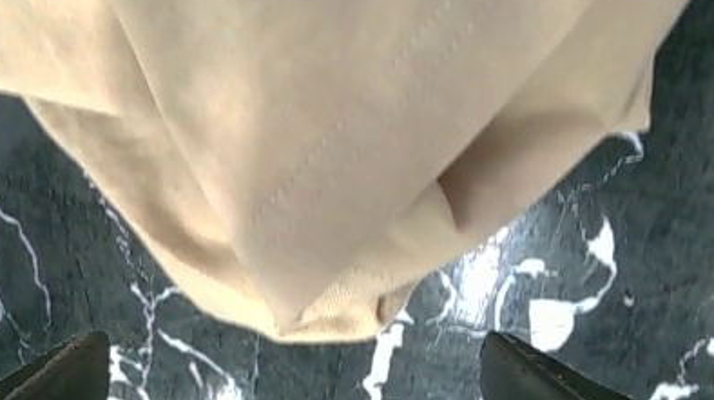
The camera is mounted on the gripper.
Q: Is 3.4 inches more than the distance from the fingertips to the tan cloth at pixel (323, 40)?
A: Yes
